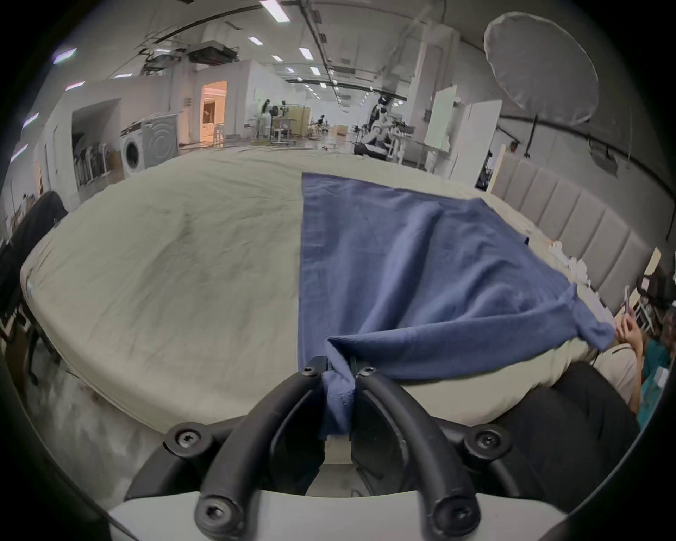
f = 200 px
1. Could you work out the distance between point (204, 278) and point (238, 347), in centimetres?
About 7.6cm.
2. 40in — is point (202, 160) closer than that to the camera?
Yes.
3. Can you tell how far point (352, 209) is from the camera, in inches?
About 12.3in.
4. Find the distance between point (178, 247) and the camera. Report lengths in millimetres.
About 182mm.
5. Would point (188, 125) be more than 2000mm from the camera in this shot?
Yes.
